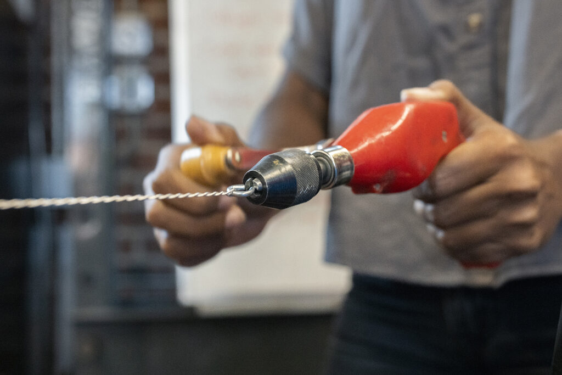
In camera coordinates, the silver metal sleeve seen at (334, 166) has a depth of 36 cm.
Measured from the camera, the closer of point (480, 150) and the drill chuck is the drill chuck.
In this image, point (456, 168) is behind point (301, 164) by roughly 8 cm.
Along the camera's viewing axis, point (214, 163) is 43 cm out.
